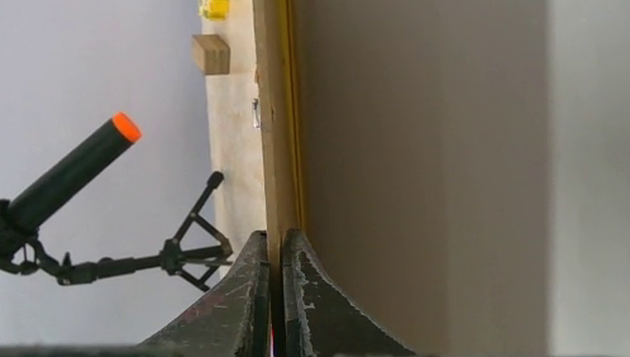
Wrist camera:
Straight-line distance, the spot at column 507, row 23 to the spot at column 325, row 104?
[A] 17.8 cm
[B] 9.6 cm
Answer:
A
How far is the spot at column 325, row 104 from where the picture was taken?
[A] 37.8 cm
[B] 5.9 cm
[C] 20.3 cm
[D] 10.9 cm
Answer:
A
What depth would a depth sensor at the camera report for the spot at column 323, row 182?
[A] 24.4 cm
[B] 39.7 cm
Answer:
B
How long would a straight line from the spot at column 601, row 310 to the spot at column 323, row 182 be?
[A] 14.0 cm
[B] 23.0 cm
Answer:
B
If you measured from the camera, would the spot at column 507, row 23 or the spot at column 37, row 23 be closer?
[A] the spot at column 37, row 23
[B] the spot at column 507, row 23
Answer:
B
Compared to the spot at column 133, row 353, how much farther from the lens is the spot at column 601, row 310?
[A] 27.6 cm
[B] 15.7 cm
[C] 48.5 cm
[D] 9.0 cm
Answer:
B
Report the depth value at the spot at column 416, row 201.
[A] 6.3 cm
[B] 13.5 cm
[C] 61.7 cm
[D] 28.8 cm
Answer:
D
